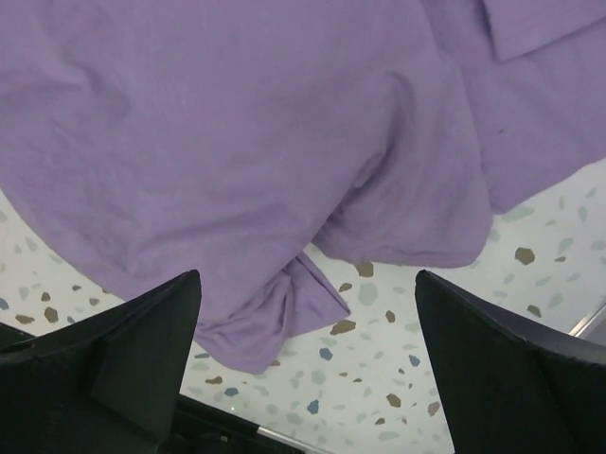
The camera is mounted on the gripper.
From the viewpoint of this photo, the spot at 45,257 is 346 mm away.
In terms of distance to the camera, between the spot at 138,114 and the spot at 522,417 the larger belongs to the spot at 138,114.
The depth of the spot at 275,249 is 295 mm.
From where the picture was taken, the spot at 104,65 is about 276 mm away.
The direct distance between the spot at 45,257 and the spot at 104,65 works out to 190 mm.
